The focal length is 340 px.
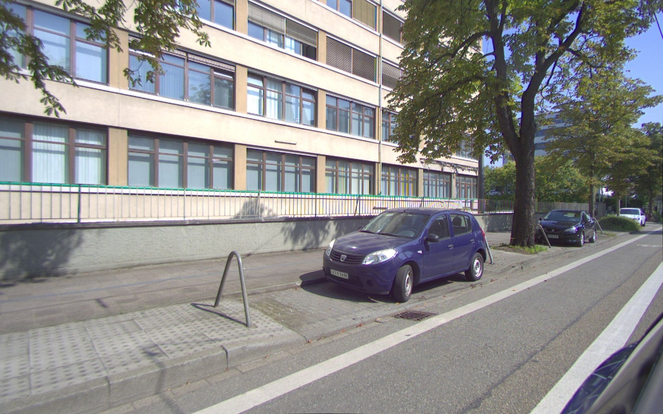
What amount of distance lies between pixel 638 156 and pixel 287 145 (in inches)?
902

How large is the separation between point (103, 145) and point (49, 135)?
6.07 feet

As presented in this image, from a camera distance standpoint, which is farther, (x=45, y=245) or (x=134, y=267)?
(x=134, y=267)

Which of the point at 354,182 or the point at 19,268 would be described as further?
the point at 354,182

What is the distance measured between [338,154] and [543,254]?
50.1 feet

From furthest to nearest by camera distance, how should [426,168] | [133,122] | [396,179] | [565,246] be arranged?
[426,168]
[396,179]
[133,122]
[565,246]

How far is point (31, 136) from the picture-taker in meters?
13.1

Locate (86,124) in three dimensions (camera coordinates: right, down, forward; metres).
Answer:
(-10.03, -3.14, 14.28)

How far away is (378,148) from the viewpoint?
86.5 feet

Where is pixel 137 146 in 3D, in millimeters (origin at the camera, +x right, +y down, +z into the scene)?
(-8760, -2495, 15815)

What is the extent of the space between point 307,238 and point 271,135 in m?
11.1

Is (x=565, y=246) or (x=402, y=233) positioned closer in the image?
(x=402, y=233)

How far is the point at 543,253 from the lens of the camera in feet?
33.5

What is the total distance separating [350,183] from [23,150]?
694 inches

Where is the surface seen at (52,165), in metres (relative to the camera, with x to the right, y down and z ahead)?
(-11.03, -1.46, 13.77)

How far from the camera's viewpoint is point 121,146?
15.0 metres

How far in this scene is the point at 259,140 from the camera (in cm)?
1942

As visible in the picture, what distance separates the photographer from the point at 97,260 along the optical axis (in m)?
6.81

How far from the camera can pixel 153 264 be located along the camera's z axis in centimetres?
739

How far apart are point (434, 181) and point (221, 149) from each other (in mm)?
21365

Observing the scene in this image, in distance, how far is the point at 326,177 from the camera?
23579mm

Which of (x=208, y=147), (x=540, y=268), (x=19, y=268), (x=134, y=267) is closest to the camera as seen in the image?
(x=19, y=268)

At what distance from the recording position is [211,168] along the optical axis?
17853 mm
